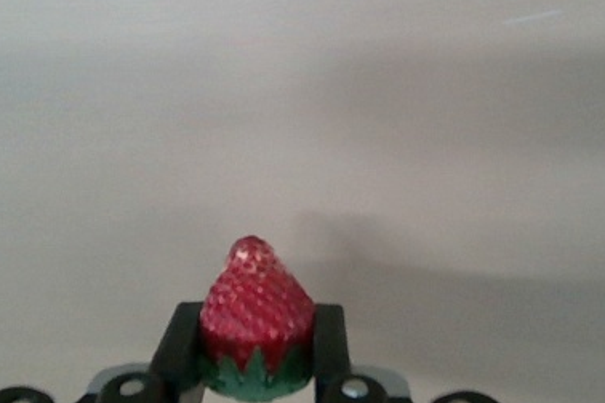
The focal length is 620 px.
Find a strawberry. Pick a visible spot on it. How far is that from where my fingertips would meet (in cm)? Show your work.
Where the fingertips would meet: at (262, 341), depth ≈ 16.4 cm
Strawberry: at (258, 312), depth ≈ 13.9 cm
Ahead = object depth − fingertip depth = 13.9 − 16.4 = -2.5 cm
Right of the fingertips ≈ 0.1 cm
Down from the fingertips ≈ -1.5 cm
Total distance = √(ahead² + right² + down²) = √((-2.5)² + 0.1² + (-1.5)²) = 2.9 cm
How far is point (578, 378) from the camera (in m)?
0.186
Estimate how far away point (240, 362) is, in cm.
13.7
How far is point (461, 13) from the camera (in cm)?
17.6
